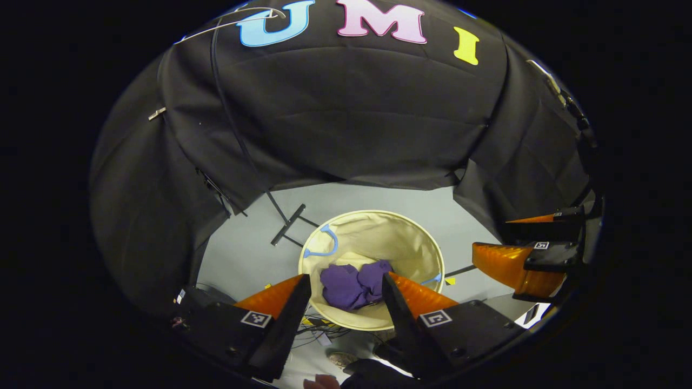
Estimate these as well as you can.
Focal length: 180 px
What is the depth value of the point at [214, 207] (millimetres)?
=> 993mm
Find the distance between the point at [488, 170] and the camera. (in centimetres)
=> 76.0cm
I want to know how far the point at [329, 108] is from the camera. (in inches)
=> 24.7in
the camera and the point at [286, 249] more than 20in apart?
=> yes
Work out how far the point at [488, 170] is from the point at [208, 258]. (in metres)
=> 2.068m
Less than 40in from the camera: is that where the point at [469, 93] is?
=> yes
